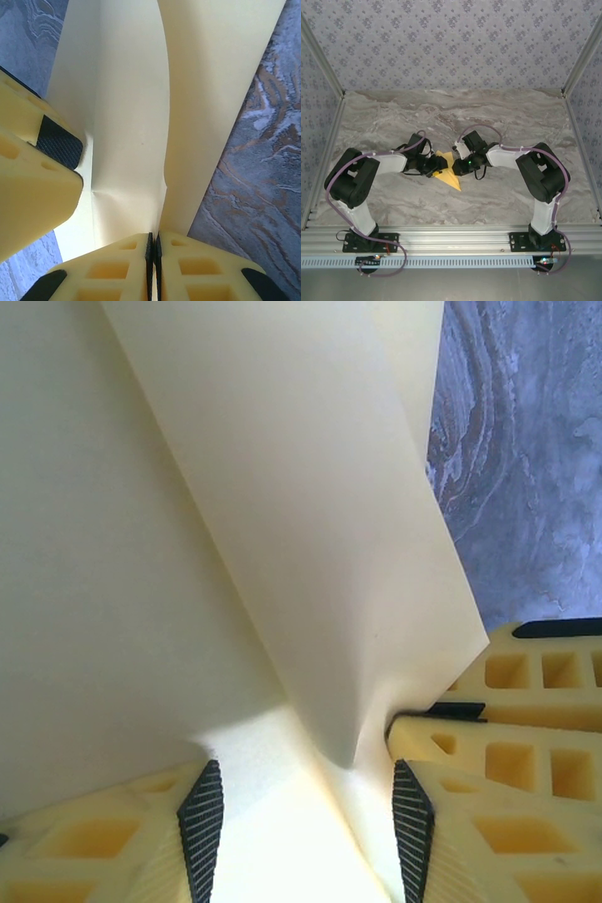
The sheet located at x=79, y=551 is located 59 mm from the end effector's fingertips.
